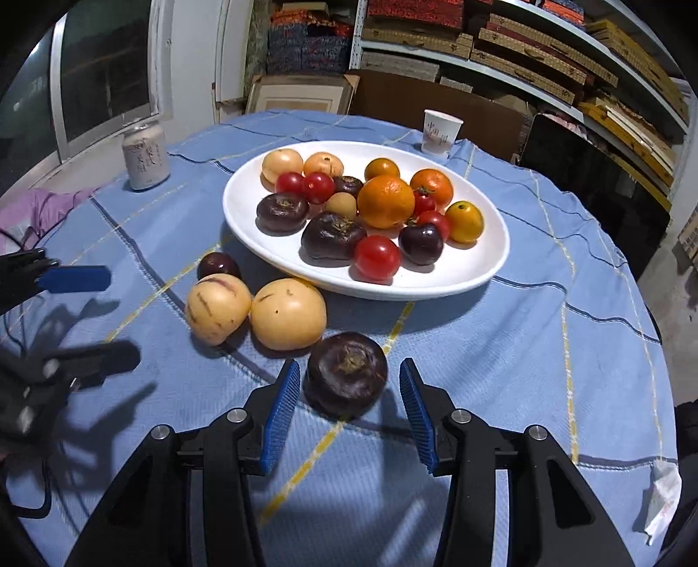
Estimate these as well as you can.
Input: which is deeper the white plate at (459, 270) or the dark purple fruit at (345, 380)
Output: The white plate, by depth.
Input: gripper aperture needed for the dark purple fruit at (345, 380)? I need it in inches.
Output: About 1.5 in across.
Input: Using depth, how far is the orange at (386, 199) from the dark purple fruit at (345, 380)? I need it in inches.
Output: roughly 5.5 in
